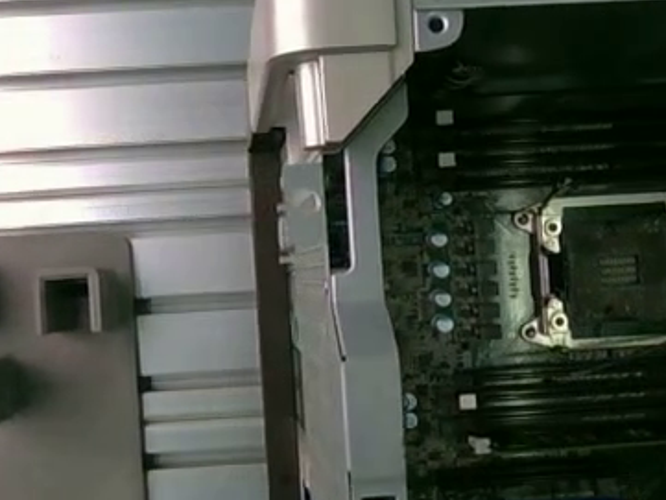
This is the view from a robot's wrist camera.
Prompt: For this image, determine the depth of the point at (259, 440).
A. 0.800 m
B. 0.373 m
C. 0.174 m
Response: B

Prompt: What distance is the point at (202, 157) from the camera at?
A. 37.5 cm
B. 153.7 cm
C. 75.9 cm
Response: A

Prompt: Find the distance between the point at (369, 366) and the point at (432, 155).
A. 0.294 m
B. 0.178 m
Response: B

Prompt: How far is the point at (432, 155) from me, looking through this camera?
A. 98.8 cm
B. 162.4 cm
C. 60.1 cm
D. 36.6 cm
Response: D

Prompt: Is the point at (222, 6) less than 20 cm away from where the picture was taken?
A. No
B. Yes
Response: A

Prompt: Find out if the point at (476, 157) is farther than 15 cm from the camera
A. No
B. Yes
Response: B

